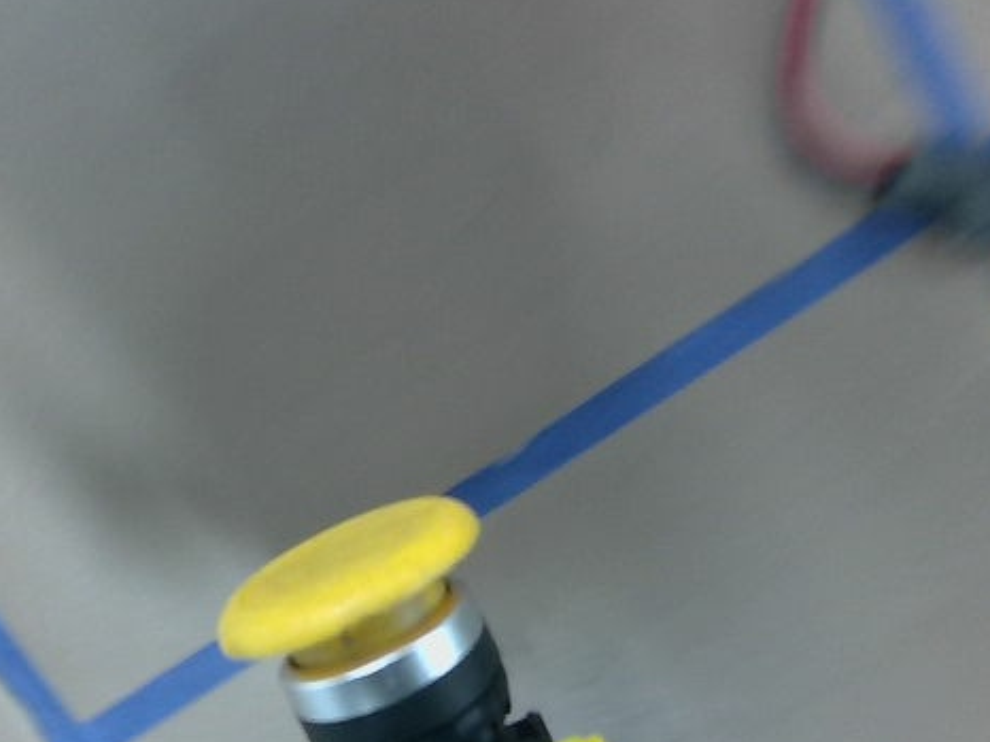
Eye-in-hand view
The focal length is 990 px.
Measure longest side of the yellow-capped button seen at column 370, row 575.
4.1cm

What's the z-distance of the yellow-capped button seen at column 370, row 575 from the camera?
13.4cm

